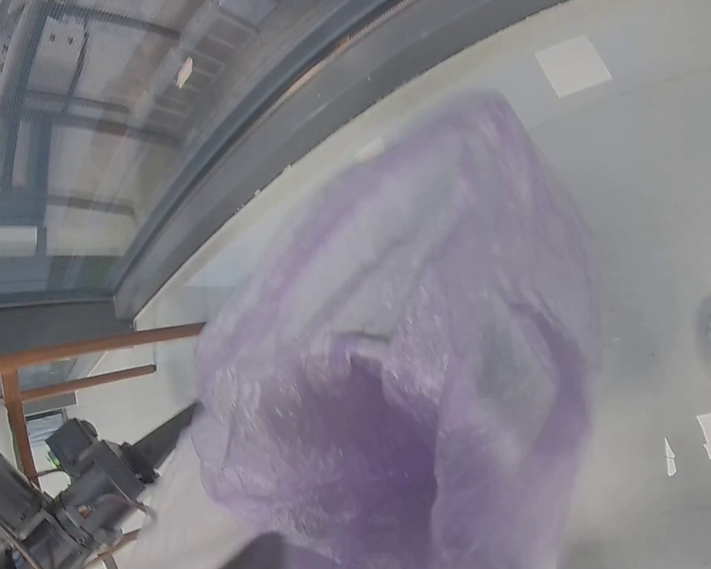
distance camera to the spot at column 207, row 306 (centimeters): 66.0
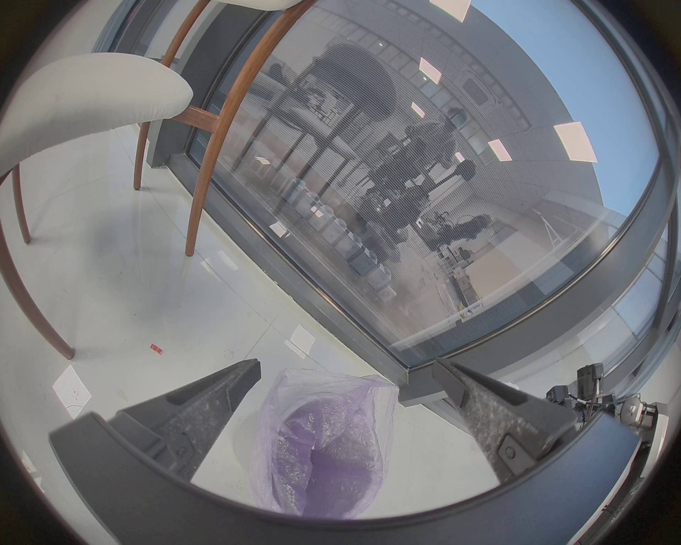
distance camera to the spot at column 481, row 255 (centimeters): 49.0
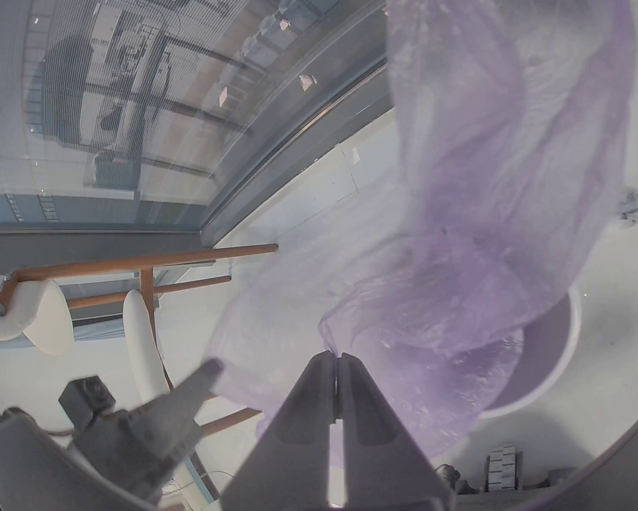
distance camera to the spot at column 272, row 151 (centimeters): 63.2
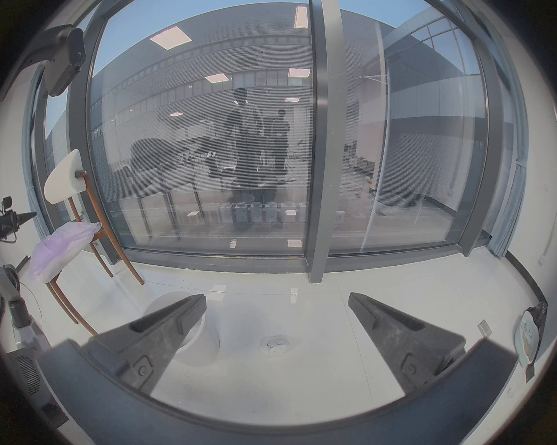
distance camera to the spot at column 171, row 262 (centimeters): 81.1
